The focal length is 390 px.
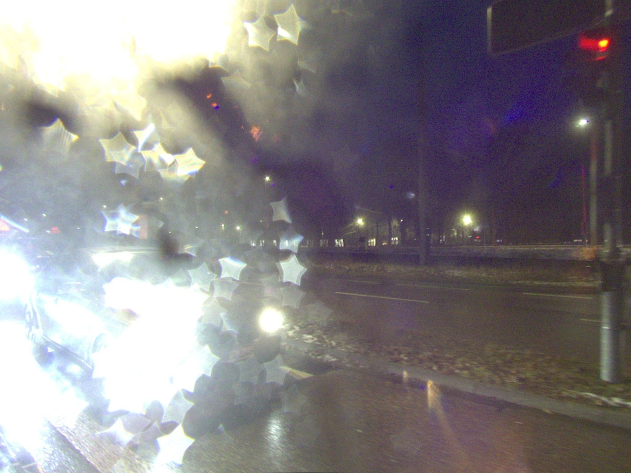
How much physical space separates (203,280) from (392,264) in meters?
14.7

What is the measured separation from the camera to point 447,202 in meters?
50.1

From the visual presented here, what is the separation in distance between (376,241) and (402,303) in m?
54.6

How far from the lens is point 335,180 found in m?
69.5

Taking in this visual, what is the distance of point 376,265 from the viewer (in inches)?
712

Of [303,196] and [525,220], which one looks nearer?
[525,220]

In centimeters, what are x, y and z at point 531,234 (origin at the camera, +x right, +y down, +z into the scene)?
(2498, -26, 4593)

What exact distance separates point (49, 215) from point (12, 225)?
72.5ft

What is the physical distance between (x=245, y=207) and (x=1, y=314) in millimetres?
70030

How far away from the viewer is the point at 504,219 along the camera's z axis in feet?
164

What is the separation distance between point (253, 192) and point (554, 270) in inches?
2750

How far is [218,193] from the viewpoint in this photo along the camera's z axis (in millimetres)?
77759

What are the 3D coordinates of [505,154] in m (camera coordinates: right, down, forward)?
(20.54, -8.64, 42.77)

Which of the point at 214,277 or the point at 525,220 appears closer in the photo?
the point at 214,277

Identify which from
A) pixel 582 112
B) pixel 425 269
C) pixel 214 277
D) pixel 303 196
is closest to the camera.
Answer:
pixel 582 112

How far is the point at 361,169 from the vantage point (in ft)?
207

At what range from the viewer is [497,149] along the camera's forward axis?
153 ft

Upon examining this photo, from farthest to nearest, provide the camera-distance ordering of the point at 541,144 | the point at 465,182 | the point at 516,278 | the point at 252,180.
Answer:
the point at 252,180, the point at 541,144, the point at 465,182, the point at 516,278

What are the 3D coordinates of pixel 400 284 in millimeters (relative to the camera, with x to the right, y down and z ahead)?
(2918, 1616, 13585)

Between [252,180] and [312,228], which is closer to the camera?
[312,228]

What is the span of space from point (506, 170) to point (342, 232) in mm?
26686

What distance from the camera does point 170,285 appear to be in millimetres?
4918

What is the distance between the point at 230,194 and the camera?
2870 inches
